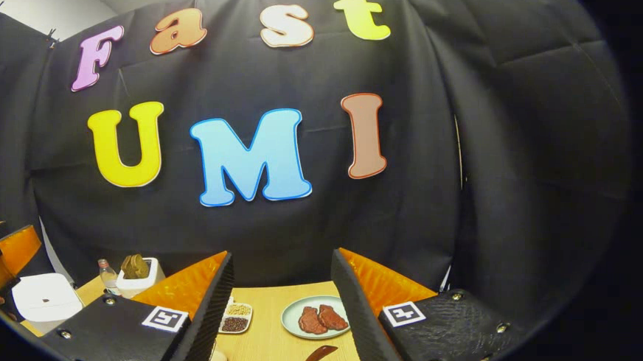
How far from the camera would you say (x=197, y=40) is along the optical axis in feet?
1.97

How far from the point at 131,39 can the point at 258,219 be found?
0.91 meters

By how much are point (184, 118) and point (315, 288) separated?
2.423ft

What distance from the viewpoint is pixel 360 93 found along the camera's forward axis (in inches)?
29.56

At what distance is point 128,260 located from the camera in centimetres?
48.2

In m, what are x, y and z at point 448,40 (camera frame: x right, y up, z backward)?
(0.559, 0.603, -0.703)

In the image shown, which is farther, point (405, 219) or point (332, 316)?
point (405, 219)

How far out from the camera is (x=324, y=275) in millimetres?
772

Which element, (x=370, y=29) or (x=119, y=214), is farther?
(x=370, y=29)

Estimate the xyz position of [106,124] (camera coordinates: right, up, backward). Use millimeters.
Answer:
(-722, 194, -536)

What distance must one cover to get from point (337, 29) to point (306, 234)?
0.85m

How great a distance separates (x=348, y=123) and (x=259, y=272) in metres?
0.63

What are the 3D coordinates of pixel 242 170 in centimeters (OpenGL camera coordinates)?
(-23.2, 3.1, -67.7)

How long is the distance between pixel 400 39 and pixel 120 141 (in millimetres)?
1153

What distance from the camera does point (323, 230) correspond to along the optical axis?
0.76 m

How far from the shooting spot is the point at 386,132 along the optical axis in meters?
0.78

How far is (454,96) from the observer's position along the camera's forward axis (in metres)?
0.74

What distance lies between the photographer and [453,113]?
76.6 cm

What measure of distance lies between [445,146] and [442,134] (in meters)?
0.05

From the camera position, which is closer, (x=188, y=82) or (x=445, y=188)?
(x=188, y=82)

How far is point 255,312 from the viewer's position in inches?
22.49
